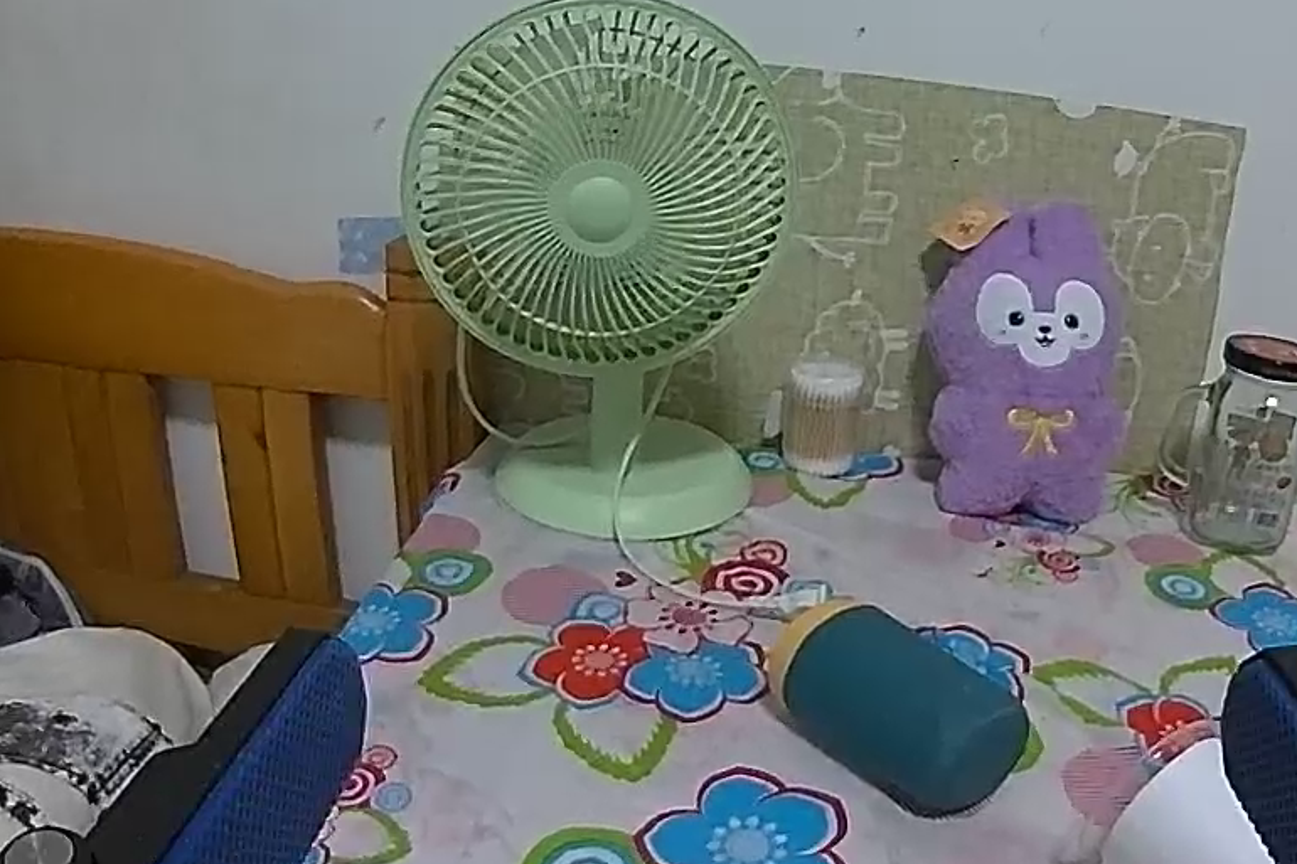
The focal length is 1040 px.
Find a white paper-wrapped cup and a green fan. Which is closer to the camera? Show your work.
White paper-wrapped cup: at (1183, 841), depth ~ 32.7 cm
Green fan: at (593, 164), depth ~ 53.0 cm
Comparison: 32.7 < 53.0
Closer to the camera: white paper-wrapped cup
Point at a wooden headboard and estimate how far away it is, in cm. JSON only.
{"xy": [61, 330], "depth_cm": 73.5}
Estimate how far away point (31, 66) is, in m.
0.706
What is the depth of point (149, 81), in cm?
71.6
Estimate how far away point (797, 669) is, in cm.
45.0
